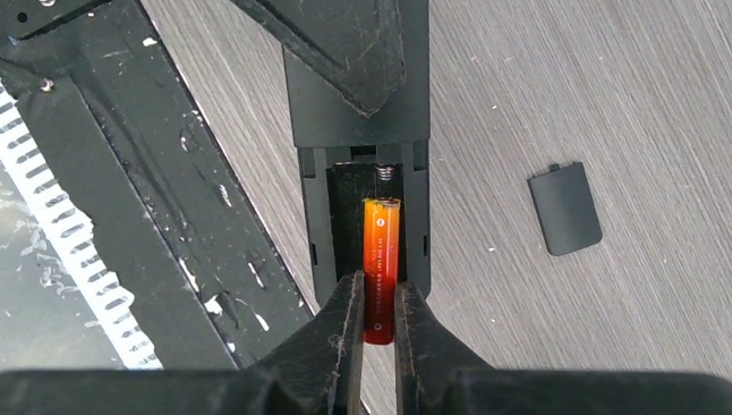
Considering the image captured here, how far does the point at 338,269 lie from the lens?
0.496 feet

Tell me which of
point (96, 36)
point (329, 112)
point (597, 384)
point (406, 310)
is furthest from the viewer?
point (96, 36)

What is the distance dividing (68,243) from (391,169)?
27.9 centimetres

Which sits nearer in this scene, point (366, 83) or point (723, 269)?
point (366, 83)

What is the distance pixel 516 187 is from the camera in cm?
32.8

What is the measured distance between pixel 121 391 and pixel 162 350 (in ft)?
1.09

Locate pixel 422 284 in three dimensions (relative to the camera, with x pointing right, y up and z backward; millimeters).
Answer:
(18, -25, -157)

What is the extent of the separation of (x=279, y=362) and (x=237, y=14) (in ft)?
0.97

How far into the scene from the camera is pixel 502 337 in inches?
13.09

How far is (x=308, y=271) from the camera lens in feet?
1.09

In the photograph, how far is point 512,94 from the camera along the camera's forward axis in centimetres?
32.5

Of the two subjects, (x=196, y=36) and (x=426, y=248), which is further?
(x=196, y=36)

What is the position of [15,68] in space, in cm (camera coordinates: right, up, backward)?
(-22.3, 8.8, -32.5)

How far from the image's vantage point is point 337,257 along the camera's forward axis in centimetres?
15.1

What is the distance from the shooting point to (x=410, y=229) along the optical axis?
14.6cm

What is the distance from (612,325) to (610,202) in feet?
0.28

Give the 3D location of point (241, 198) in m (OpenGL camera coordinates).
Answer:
(-0.082, 0.005, -0.330)

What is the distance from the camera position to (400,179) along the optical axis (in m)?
0.14

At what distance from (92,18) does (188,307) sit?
0.20 m

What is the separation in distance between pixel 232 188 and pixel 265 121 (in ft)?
0.16

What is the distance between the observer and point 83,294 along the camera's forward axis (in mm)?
331

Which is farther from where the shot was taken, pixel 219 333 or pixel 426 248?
pixel 219 333

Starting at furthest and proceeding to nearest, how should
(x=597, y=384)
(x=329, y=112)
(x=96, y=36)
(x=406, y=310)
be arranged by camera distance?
1. (x=96, y=36)
2. (x=329, y=112)
3. (x=406, y=310)
4. (x=597, y=384)
